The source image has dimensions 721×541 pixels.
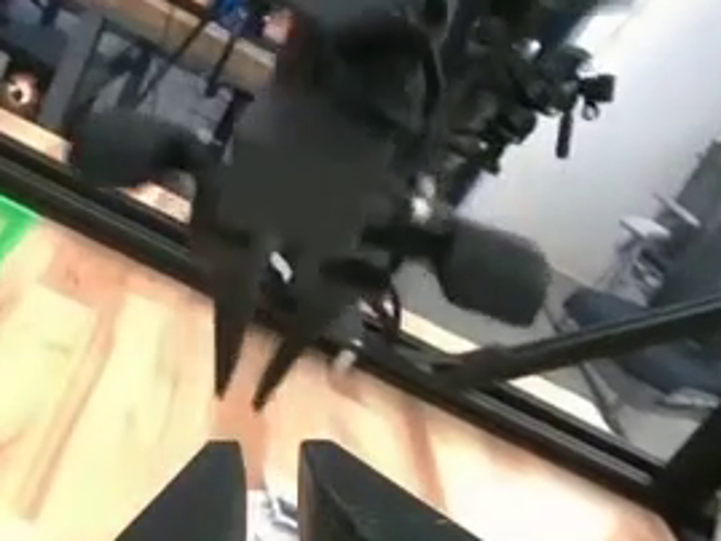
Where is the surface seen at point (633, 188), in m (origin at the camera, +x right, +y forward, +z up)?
(1.215, 4.307, 0.363)

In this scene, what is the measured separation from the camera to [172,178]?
34.4 centimetres

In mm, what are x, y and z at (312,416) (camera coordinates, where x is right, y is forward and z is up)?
(-34, 586, -99)

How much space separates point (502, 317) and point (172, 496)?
251 mm

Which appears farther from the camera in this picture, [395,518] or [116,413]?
[116,413]

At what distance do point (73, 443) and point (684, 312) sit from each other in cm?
47.9

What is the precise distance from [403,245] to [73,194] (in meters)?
0.407

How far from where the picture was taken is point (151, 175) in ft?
1.074

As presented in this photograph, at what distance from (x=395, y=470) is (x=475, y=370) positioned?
15.5 cm

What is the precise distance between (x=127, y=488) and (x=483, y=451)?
0.344 m

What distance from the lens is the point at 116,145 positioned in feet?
1.043

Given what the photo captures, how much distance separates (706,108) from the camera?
421.0 cm

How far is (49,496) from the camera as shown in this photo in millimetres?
379

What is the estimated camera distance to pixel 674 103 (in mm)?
4226

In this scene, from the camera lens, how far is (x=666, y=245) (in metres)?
4.211

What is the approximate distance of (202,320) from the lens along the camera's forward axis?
62.6 cm

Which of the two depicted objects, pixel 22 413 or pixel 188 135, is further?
pixel 22 413

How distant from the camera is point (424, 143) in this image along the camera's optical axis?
30.7 cm

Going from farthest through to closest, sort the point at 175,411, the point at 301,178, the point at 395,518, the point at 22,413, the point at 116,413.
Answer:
the point at 175,411 → the point at 116,413 → the point at 22,413 → the point at 301,178 → the point at 395,518

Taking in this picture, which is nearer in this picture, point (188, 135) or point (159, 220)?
point (188, 135)

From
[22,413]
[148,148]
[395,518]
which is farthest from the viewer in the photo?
[22,413]

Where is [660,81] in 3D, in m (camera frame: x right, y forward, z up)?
(1.291, 4.217, 0.825)

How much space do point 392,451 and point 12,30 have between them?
88.68 inches
